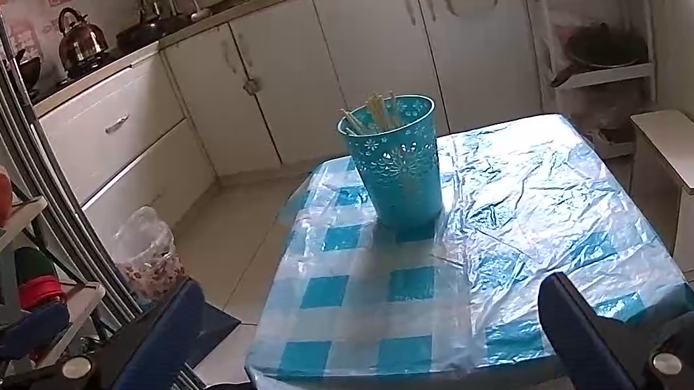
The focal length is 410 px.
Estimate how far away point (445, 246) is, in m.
0.533
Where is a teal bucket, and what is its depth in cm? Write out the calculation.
Position in the image: (396, 162)
Edge pixels: (362, 180), (436, 150)
Span in pixels = √((436 − 362)² + (180 − 150)²) = 80 px
Actual span ≈ 11.1 cm
Depth = focal length × actual span / span in pixels = 410 × 11.1 / 80 = 56.9 cm
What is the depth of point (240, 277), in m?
1.318
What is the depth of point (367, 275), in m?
0.525
